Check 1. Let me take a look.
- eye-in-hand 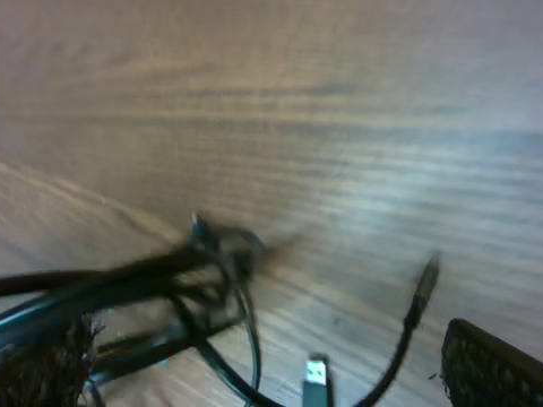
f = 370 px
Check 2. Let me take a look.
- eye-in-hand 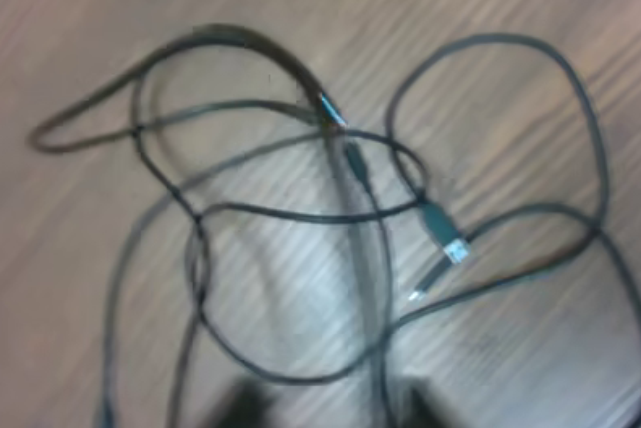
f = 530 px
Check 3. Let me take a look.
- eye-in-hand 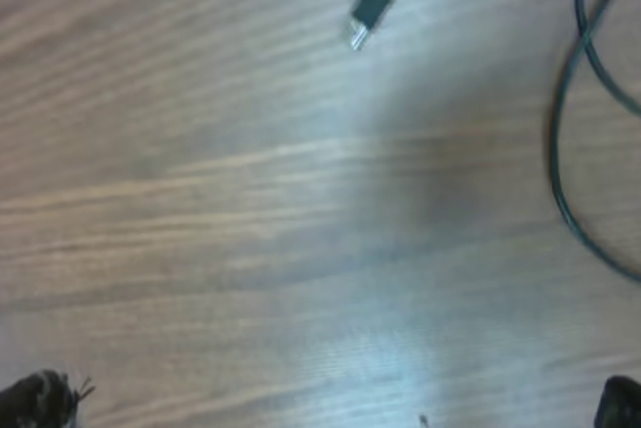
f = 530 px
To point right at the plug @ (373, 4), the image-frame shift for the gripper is up.
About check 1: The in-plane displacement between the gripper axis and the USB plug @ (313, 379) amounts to 2 centimetres to the right and 12 centimetres down.
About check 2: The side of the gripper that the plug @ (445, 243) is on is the right.
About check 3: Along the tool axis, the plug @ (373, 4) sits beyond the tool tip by 24 centimetres.
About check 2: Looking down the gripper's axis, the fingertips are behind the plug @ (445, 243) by 23 centimetres.
